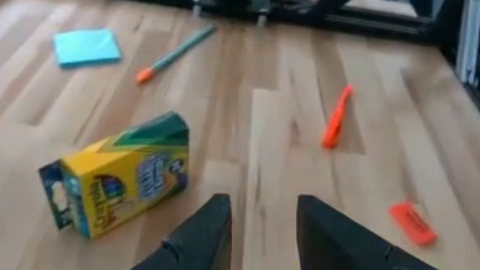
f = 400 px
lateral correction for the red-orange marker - 114 mm right
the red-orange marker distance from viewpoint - 489 mm
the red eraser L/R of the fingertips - right
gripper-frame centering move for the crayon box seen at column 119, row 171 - 99 mm left, 68 mm down
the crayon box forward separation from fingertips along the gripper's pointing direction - 184 mm
